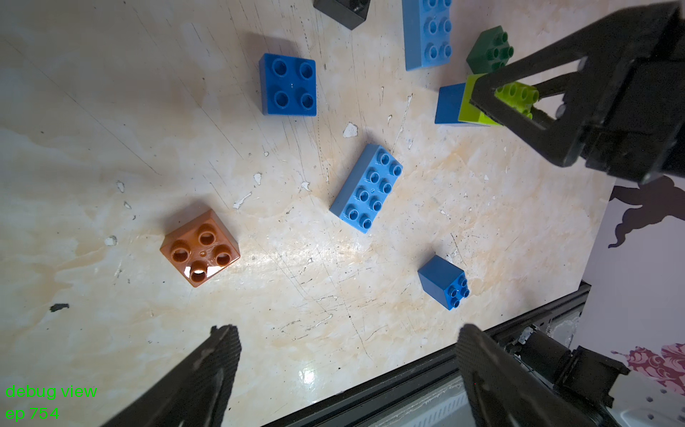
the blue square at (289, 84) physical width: 3 centimeters
